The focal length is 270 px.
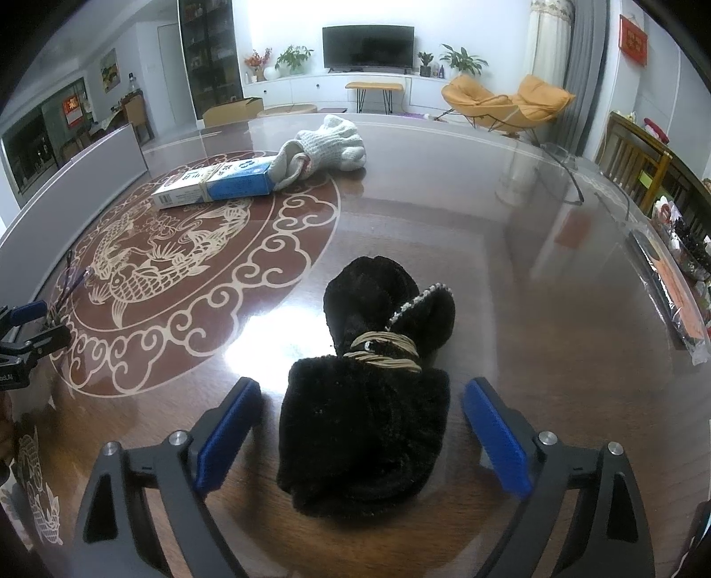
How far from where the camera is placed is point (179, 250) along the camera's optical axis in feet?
0.599

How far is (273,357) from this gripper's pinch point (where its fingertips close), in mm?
45

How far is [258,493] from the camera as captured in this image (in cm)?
9.0

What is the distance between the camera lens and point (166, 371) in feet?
0.400

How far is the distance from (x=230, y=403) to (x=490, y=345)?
12.5 centimetres

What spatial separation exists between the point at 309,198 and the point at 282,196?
26 mm

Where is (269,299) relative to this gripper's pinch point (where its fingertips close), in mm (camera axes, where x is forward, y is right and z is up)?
(22, -53, 40)

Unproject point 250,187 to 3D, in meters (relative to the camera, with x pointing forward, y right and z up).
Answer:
(0.211, -0.096, 0.103)

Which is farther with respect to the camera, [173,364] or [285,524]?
[173,364]

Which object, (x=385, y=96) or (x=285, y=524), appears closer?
(x=285, y=524)

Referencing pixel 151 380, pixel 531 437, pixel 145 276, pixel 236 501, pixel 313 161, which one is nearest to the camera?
pixel 531 437

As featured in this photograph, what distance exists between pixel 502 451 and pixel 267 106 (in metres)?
3.298

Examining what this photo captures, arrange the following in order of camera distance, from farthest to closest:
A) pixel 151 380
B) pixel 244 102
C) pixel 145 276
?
pixel 244 102
pixel 145 276
pixel 151 380

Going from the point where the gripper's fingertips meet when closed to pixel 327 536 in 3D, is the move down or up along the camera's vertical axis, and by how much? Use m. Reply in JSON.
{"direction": "down", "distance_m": 0.056}

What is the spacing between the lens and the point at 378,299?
10.6 cm

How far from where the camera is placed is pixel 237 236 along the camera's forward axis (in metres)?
0.187

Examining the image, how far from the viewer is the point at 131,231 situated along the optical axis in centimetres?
20.9

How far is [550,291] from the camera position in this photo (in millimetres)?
153

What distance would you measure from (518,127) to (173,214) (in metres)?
1.907

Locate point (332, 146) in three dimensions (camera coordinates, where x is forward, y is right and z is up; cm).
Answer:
(21.4, -2.5, 14.2)

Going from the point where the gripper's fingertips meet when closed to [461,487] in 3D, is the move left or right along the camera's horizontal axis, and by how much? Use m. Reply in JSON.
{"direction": "right", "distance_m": 0.041}

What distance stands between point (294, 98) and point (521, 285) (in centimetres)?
302.9

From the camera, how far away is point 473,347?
0.131m

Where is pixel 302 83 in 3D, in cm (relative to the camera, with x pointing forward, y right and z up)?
(203.1, -57.8, 222.8)

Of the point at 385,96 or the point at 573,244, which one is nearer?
the point at 573,244

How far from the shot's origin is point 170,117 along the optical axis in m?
2.568

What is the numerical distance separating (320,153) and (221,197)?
100 mm
